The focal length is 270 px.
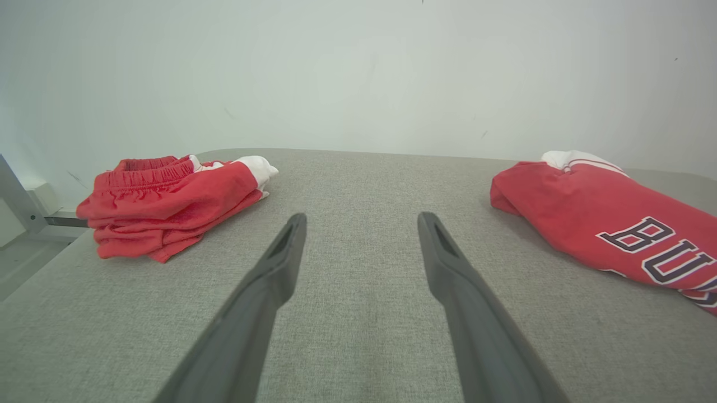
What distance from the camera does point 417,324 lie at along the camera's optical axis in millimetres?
208

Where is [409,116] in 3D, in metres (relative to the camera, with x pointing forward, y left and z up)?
(0.618, -0.116, 0.222)

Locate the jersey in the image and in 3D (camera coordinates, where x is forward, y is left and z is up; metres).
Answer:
(605, 218), at (0.257, -0.241, -0.004)

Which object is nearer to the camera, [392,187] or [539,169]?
[539,169]

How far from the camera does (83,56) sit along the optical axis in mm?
557

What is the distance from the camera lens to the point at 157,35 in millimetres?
540

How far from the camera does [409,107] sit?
60.8 centimetres

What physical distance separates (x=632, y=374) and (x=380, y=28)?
61.7 cm

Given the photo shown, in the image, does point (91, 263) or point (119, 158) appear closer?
point (91, 263)

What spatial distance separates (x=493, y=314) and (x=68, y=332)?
0.292 m

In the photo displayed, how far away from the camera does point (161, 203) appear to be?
22.7cm

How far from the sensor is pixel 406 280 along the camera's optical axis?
23.8 centimetres

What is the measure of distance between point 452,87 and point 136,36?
0.674 meters

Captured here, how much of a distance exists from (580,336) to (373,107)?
0.543 meters

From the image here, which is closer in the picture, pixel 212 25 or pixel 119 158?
pixel 212 25

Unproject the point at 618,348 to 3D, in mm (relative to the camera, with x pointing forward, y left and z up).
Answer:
(196, -197, -102)

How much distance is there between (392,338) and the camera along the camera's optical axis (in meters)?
0.199

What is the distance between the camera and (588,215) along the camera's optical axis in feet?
0.842
